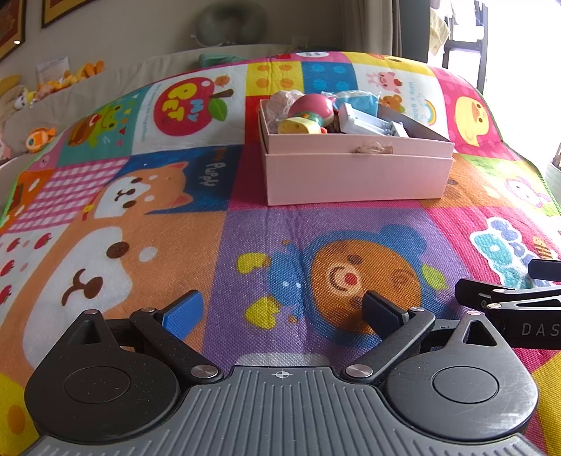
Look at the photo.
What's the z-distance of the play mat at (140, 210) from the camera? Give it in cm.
23.9 centimetres, roughly.
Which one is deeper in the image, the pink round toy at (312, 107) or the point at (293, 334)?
The pink round toy at (312, 107) is deeper.
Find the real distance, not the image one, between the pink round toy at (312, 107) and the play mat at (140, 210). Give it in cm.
approx 20.4 centimetres
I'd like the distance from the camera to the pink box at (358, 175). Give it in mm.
Estimated at 231 millimetres.
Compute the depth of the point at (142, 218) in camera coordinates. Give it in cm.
Approximately 22.8 centimetres.
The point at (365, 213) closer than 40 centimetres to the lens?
yep
